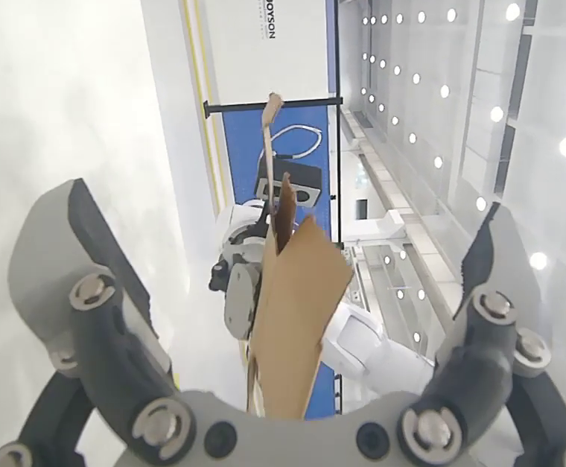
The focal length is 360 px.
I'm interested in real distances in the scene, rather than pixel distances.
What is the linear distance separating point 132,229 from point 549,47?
555.8 centimetres

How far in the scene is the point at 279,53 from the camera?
260.2 centimetres

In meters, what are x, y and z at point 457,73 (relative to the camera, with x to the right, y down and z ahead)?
(3.006, -2.732, 5.658)

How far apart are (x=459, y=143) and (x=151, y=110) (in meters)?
6.381

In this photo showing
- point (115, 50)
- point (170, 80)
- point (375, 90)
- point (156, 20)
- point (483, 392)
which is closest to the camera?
point (483, 392)

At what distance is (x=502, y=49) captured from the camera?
473.4cm

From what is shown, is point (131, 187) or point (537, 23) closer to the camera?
point (131, 187)

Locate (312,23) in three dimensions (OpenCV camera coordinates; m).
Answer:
(0.215, -1.563, 2.478)

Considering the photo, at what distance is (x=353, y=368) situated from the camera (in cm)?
63.9

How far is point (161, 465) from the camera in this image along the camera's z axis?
6.1cm

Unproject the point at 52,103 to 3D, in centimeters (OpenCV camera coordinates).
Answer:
(-21.1, -11.7, 31.6)

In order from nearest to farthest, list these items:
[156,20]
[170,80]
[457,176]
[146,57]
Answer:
[146,57], [156,20], [170,80], [457,176]

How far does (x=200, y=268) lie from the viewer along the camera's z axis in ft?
9.105

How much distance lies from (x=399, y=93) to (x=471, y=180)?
8.865 feet

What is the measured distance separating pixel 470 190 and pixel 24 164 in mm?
6620

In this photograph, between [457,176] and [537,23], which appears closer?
[537,23]

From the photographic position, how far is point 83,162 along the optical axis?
36.8 cm

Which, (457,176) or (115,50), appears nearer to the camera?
(115,50)

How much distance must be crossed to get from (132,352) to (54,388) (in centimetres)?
2.3

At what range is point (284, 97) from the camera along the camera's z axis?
2.781 meters

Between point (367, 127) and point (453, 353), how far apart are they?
8.664 metres

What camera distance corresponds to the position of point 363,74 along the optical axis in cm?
783.5

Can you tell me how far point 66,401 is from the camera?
8.2cm
